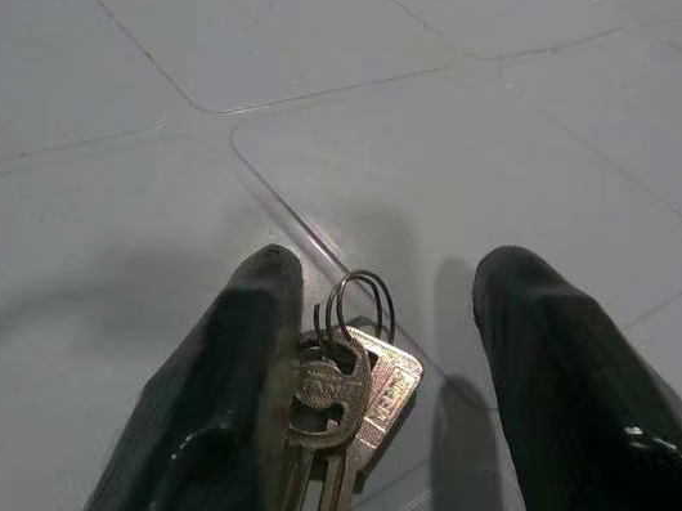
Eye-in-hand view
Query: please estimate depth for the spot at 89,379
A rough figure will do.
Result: 4 inches
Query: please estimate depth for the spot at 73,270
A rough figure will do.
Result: 5 inches
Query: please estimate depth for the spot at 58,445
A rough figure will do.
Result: 4 inches
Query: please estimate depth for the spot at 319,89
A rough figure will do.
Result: 7 inches
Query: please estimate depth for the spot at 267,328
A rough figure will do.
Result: 3 inches
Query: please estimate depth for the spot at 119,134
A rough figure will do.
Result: 6 inches
